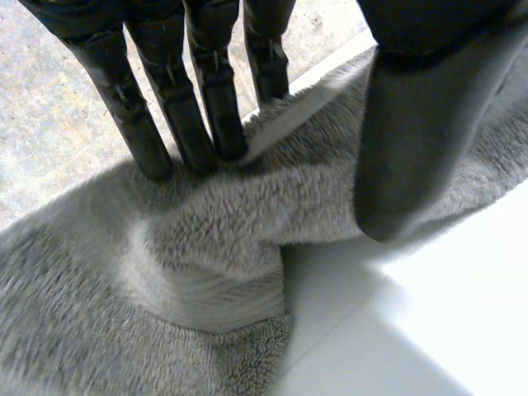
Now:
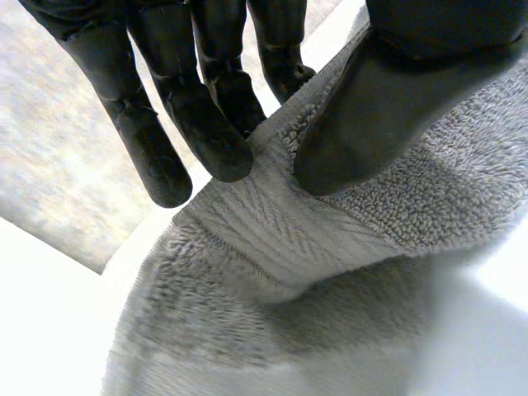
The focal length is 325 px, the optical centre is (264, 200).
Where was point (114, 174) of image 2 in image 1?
[54, 185]
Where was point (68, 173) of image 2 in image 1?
[1, 176]
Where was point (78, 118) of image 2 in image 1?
[27, 121]
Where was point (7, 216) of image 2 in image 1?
out of view
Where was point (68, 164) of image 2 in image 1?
[3, 166]
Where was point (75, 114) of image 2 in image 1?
[24, 116]
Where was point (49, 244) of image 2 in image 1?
out of view
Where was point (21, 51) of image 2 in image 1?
out of view
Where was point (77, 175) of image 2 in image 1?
[12, 179]
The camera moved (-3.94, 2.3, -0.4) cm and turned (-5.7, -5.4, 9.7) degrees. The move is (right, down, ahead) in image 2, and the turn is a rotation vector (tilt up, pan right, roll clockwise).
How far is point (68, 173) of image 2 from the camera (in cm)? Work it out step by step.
In image 1: (1, 176)
Lens distortion: small
With the camera's turn undone = (1, 176) rotated by (5.7, 5.4, -9.7) degrees = (44, 186)
Parallax in x = 44 − 68 = -24 px
Pixels from centre = 44 − 264 = -220 px
Depth = (focal length × move right − pixels from centre × move ahead) ÷ parallax = (325 × (-3.94) − (-220) × (-0.4)) ÷ (-24) = (-1280.5 − 88) ÷ (-24) = -1368.5 ÷ (-24) = 57.0 cm
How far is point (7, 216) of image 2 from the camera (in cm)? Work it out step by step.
In image 1: out of view, so can't triangulate
Estimated depth ≈ 55.4 cm
